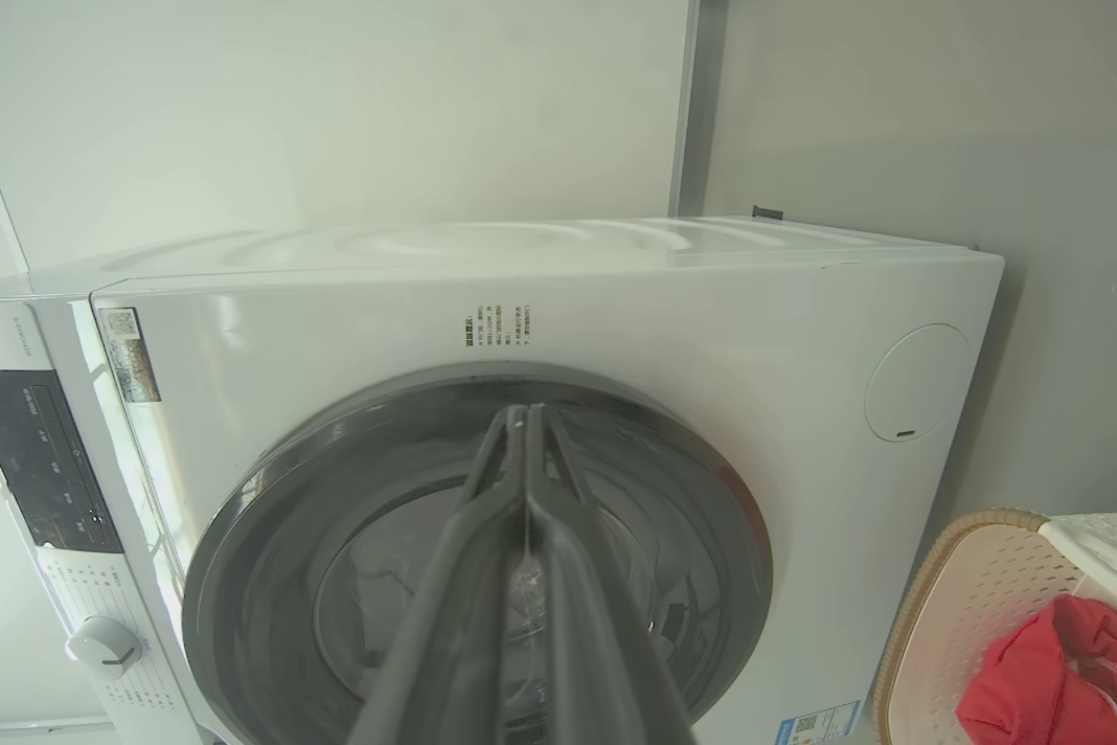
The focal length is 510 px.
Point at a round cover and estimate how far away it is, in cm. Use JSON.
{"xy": [917, 382], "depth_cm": 45.5}
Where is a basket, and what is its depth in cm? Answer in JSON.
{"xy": [936, 618], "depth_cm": 41.1}
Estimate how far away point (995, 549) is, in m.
0.37
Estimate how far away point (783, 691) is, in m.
0.57
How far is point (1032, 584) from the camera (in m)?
0.38
